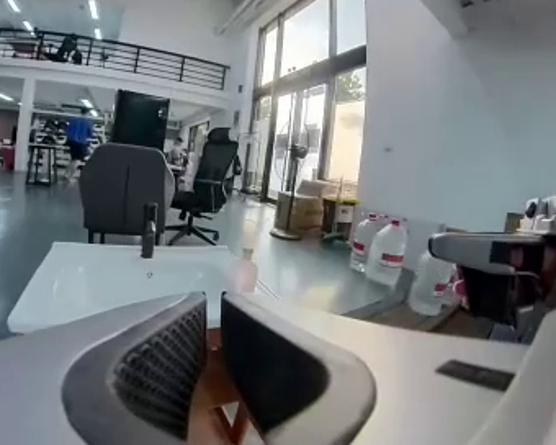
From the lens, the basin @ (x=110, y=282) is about 57.4 centimetres away.
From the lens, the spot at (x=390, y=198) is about 290.9 centimetres away.
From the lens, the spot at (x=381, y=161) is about 296.4 centimetres away.
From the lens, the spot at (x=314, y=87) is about 413.2 centimetres away.
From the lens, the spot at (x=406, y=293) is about 210.8 centimetres away.
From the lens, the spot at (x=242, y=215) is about 389.7 centimetres away.
